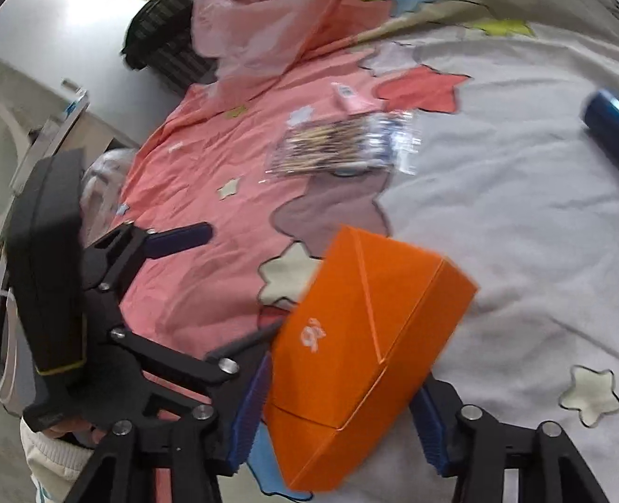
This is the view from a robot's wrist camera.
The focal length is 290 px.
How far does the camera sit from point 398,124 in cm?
The depth is 18.8 cm.

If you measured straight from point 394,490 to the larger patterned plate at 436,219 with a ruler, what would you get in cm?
This image doesn't seem to have a larger patterned plate in it.

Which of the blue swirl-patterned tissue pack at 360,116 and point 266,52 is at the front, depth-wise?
The camera can't see the blue swirl-patterned tissue pack from here.

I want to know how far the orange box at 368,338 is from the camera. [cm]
The orange box at 368,338 sits about 8.4 cm away.

